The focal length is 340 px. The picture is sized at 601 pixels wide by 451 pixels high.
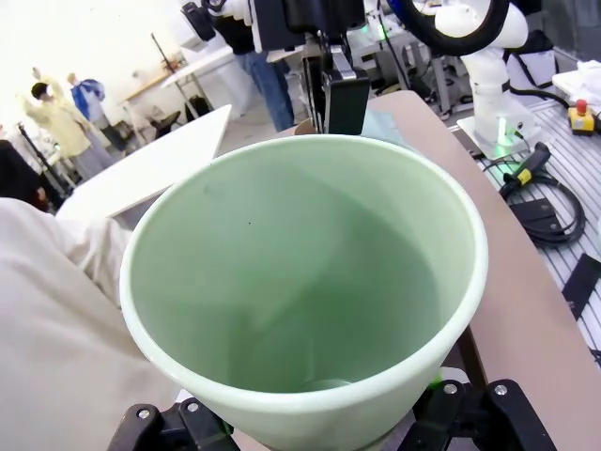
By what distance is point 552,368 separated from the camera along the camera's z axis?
1.055 ft

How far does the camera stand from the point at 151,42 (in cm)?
402.0

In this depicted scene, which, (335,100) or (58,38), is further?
(58,38)

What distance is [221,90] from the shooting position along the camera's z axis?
3.774m

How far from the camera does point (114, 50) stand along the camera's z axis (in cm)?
410.4

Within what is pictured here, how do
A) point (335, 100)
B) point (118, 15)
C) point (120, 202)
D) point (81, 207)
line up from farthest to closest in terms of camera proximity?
point (118, 15)
point (81, 207)
point (120, 202)
point (335, 100)

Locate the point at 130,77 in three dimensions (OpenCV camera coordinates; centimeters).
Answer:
(-260.9, -236.7, 447.4)

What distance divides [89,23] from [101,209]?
4419 mm

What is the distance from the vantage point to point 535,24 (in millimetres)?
1890

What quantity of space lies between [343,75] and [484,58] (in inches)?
29.28

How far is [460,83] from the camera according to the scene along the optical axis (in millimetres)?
2598

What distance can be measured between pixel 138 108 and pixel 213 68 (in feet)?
5.261

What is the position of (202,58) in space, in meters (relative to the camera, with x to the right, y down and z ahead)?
(-1.175, -2.093, 3.693)

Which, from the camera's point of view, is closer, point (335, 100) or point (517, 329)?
point (335, 100)

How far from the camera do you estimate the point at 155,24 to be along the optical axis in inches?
149.89

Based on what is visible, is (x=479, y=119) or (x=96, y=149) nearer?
(x=479, y=119)

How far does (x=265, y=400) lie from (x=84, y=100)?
6270 millimetres

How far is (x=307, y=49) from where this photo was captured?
0.233 metres

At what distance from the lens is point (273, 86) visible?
253.1 cm

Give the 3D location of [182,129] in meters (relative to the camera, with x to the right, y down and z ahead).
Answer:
(-0.595, -0.520, 1.633)

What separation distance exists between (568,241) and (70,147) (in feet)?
13.167

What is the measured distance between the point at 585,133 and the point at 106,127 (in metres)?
6.464

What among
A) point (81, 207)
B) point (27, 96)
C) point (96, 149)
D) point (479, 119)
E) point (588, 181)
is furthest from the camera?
point (96, 149)
